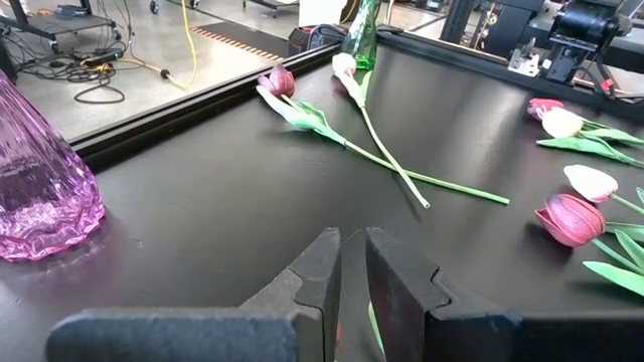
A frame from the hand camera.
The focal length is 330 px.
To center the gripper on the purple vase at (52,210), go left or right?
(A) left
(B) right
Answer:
A
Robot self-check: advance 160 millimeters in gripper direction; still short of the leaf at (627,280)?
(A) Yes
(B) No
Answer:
B
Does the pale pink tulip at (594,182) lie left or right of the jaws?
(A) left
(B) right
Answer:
B
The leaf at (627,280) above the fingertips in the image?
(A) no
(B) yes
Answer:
A
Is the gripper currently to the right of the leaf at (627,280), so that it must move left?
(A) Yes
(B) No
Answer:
B
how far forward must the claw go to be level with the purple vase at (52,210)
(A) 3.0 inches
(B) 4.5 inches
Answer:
A
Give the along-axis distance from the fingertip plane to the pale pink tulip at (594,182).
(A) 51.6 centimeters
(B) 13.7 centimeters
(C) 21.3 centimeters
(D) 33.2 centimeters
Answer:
C
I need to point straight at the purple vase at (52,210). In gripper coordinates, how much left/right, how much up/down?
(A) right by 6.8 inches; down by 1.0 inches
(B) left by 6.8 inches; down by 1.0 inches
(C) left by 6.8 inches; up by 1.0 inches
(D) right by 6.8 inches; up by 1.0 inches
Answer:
B
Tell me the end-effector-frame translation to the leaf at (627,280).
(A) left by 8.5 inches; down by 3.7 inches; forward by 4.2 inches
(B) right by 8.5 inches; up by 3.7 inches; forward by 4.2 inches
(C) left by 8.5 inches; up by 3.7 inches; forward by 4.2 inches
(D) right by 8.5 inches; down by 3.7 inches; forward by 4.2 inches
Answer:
D
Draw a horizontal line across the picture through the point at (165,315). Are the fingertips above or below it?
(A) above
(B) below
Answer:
A
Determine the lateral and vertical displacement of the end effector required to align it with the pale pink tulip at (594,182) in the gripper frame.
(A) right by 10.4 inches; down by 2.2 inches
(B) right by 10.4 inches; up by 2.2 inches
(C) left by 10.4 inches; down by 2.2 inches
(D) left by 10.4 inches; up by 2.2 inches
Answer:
A
